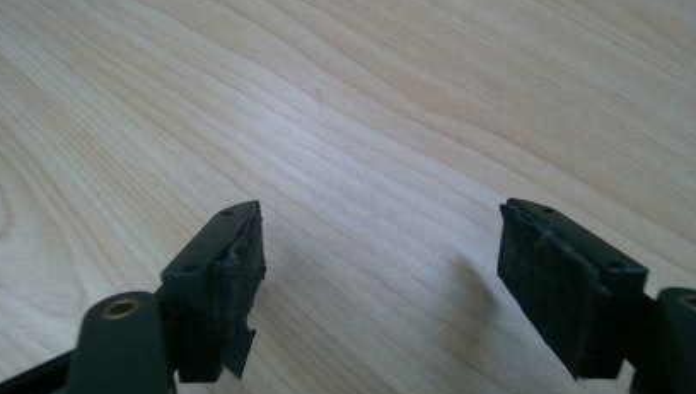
Does the surface at x=236, y=335 or the surface at x=574, y=156 sit farther from the camera? Tell me briefly.
Answer:
The surface at x=574, y=156 is more distant.
Is the surface at x=241, y=57 further away from the camera than the surface at x=150, y=382?
Answer:
Yes
At what distance from the camera does the surface at x=205, y=377 appear? Tell me briefly.
Answer:
6.6 centimeters, roughly.
Could you check if the surface at x=451, y=115 is closer to the camera than 7 centimeters?
Answer:
No
does the camera sit more than 5 centimeters from the surface at x=396, y=287
Answer:
Yes
